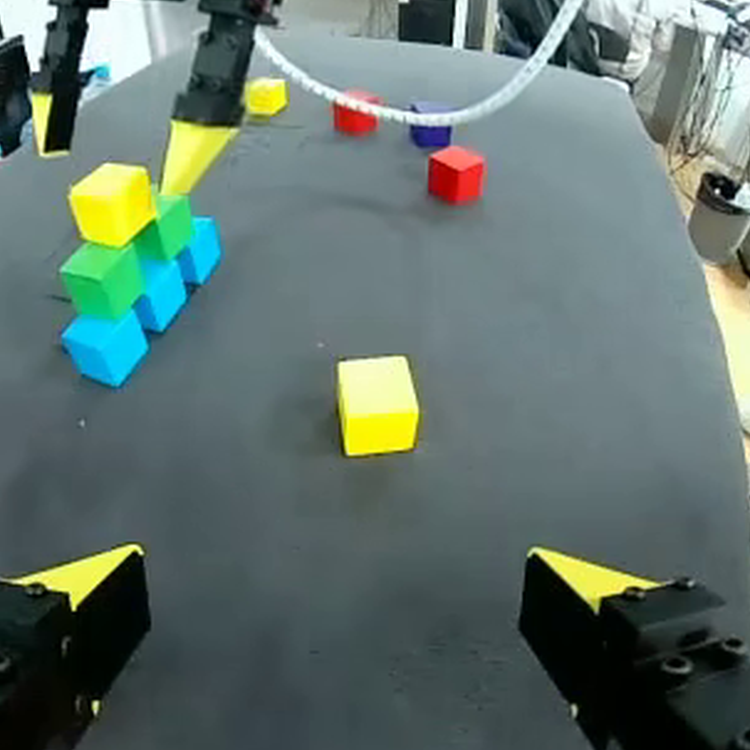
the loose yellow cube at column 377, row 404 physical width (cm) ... 3.2
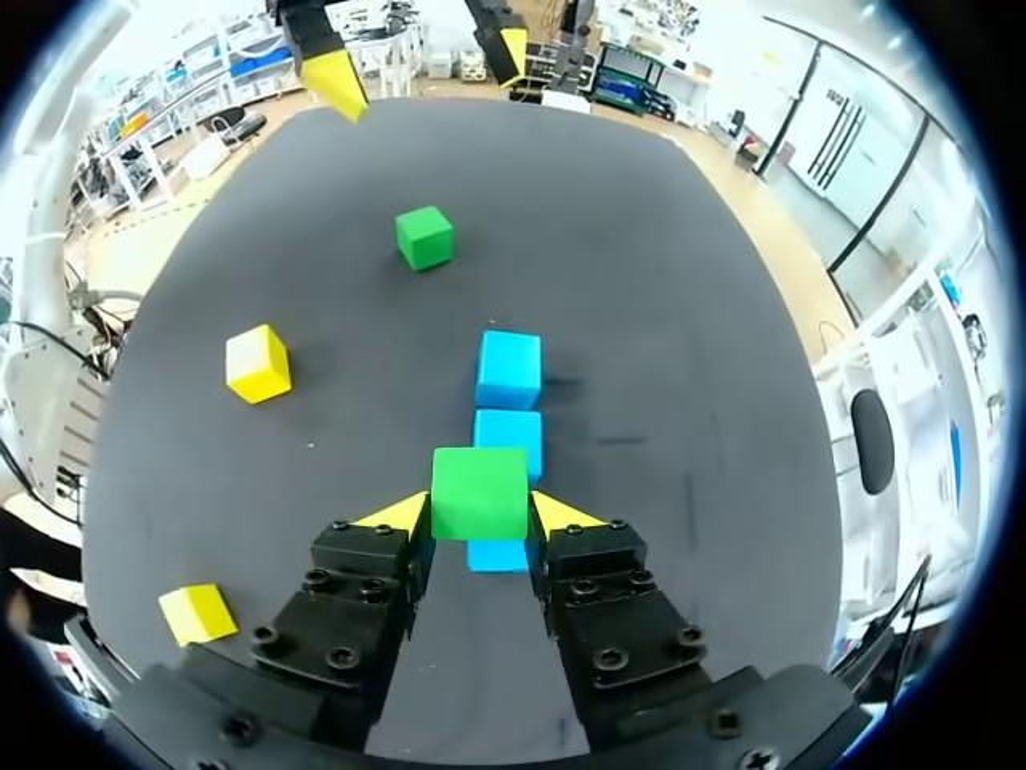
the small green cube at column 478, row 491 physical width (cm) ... 2.9
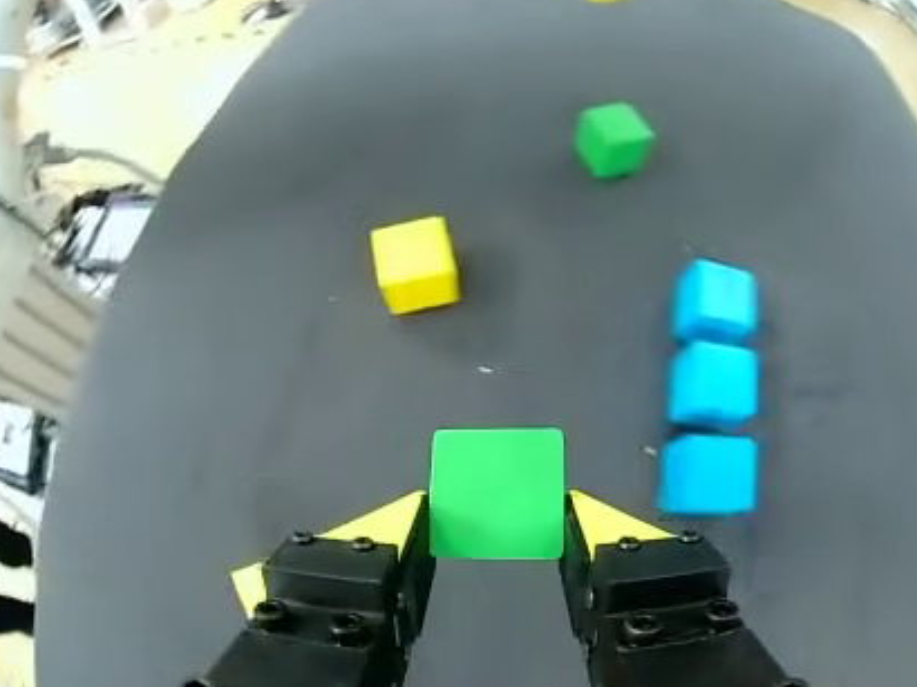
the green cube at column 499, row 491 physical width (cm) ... 3.0
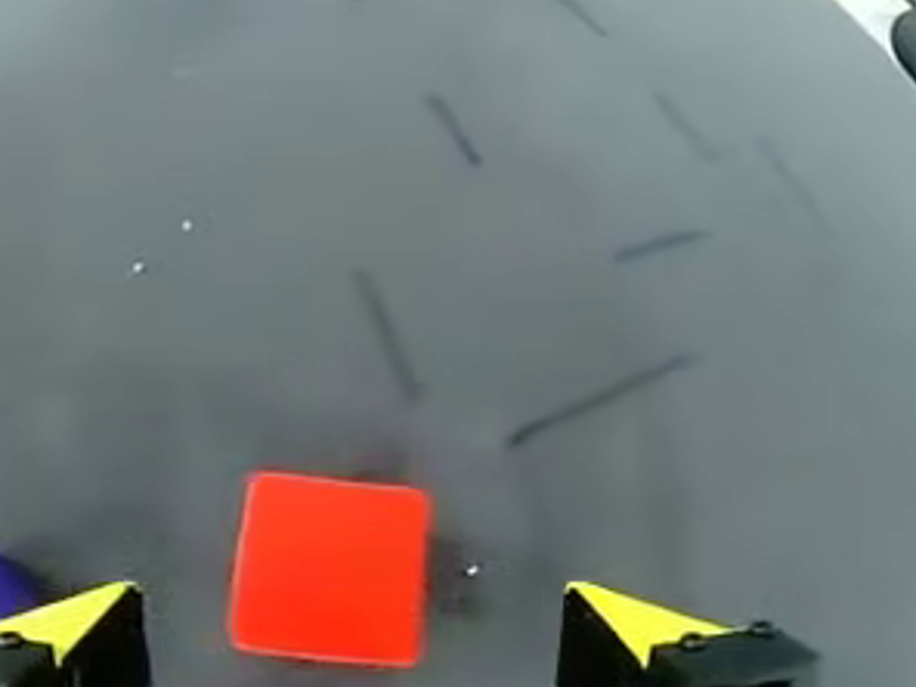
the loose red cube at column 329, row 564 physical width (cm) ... 3.2
